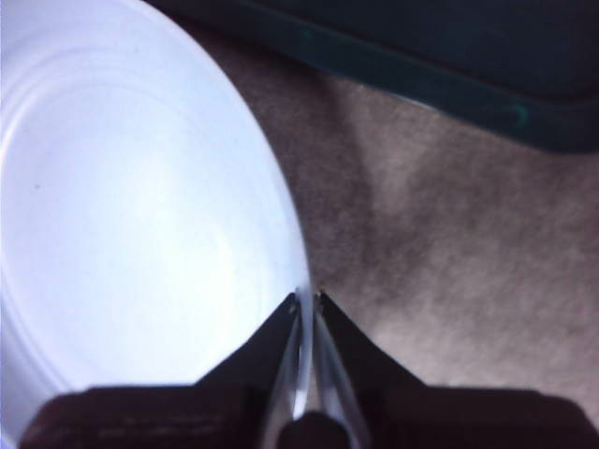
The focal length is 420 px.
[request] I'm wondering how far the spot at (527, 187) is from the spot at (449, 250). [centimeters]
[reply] roughly 2.6 centimetres
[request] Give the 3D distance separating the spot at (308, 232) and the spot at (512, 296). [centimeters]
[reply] roughly 6.3 centimetres
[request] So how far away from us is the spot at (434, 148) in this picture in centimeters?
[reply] roughly 11.9 centimetres
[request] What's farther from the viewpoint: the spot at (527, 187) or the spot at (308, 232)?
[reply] the spot at (308, 232)
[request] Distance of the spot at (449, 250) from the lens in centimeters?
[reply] roughly 12.3 centimetres
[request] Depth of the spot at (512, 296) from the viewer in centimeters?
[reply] roughly 11.9 centimetres
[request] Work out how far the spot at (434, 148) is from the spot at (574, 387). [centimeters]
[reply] roughly 7.7 centimetres
